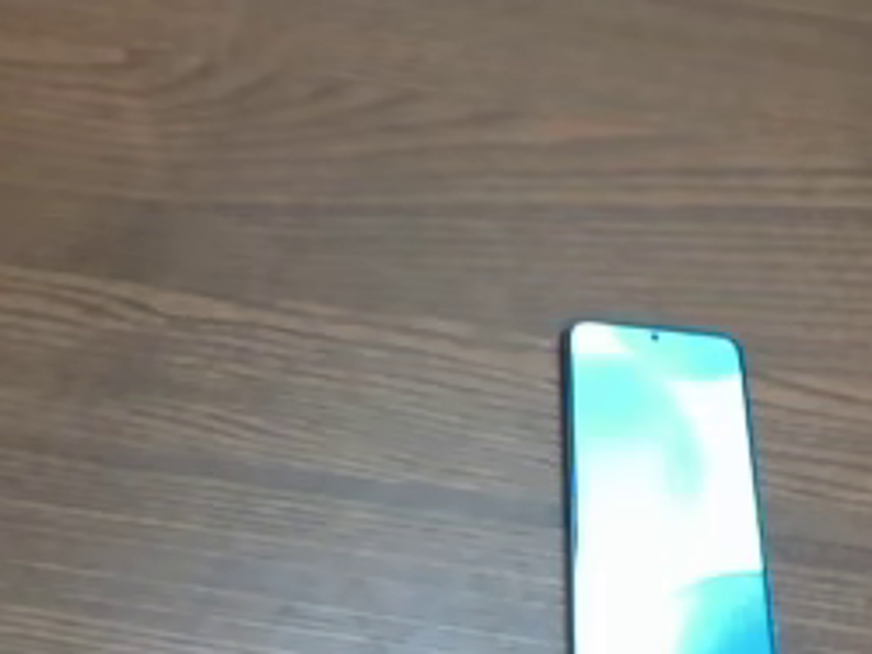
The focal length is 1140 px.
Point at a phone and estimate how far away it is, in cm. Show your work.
Pixel: (667, 515)
Endpoints: (572, 529), (762, 523)
Size in pixels = sqrt((762 - 572)^2 + (529 - 523)^2) = 190 px
True size ≈ 7.5 cm
Distance from the camera = focal length * true size / size in pixels = 1140 * 7.5 / 190 = 45.0 cm
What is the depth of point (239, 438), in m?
0.442
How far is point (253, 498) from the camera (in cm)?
43.1
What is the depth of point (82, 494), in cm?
42.4
